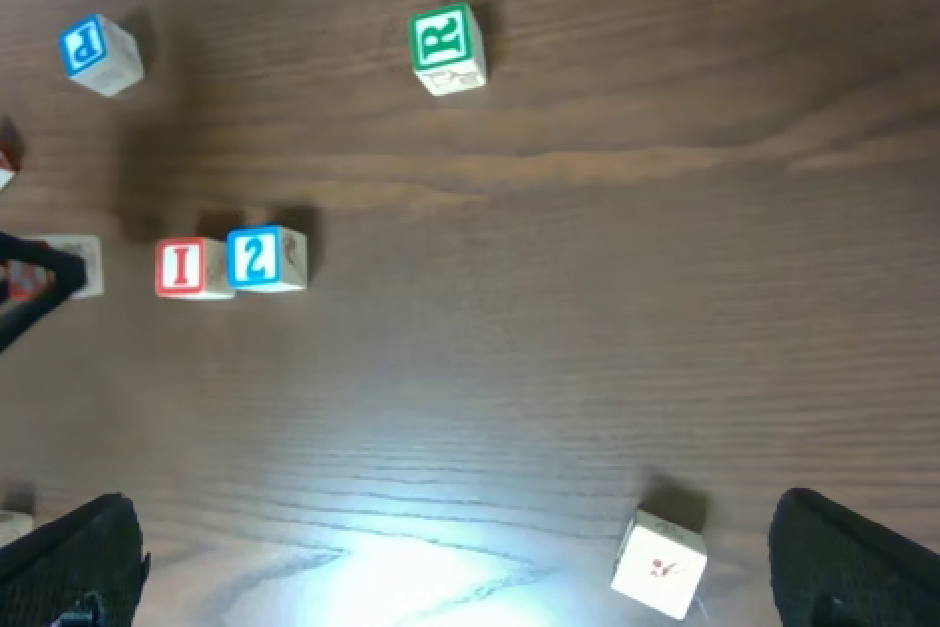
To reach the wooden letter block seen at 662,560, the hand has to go right.
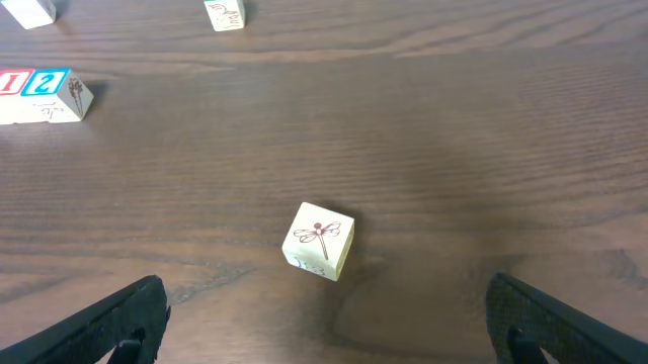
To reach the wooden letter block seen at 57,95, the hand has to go left.
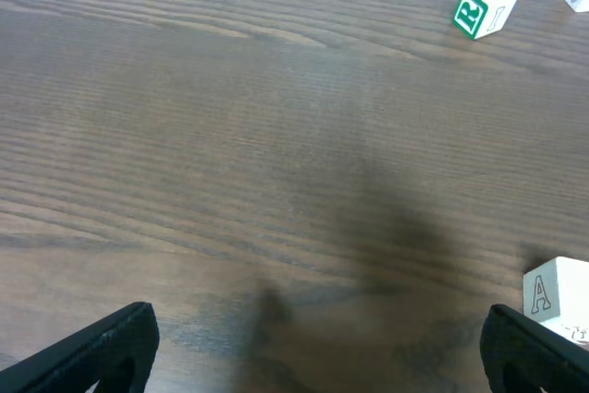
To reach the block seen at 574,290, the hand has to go right.
